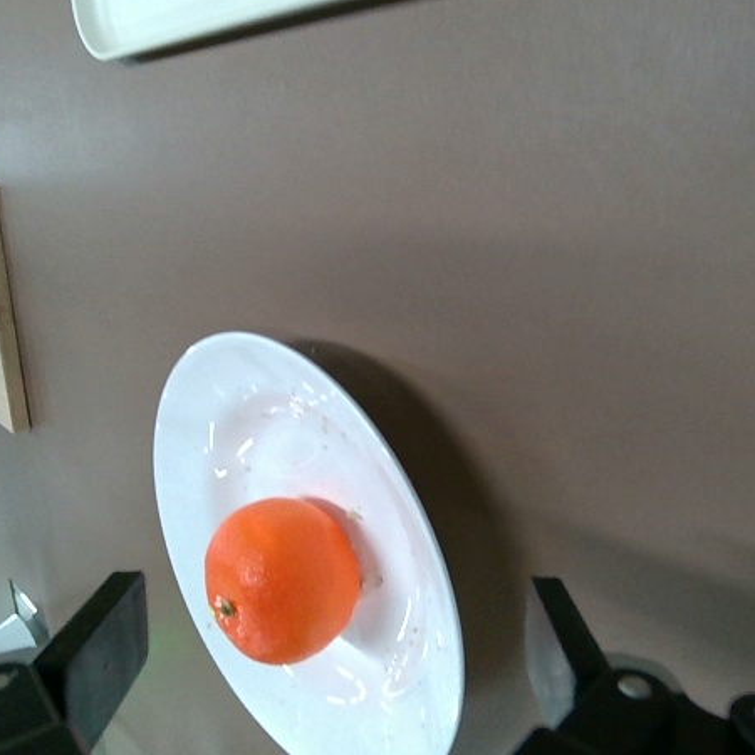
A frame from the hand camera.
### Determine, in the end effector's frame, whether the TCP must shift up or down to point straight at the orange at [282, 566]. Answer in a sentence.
In the tool frame, pointing straight at the orange at [282, 566] requires the gripper to move down.

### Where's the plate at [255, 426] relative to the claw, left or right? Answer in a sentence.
From the hand's current position, the plate at [255, 426] is to the left.

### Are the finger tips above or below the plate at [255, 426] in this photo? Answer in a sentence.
In the photo, the finger tips are below the plate at [255, 426].

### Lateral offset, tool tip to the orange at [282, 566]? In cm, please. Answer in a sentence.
For the fingers to line up with the orange at [282, 566], the hand should shift 3.2 cm to the left.

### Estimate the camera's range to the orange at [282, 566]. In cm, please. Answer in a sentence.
In camera coordinates, the orange at [282, 566] has a depth of 27.5 cm.

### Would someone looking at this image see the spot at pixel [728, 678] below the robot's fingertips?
Yes.

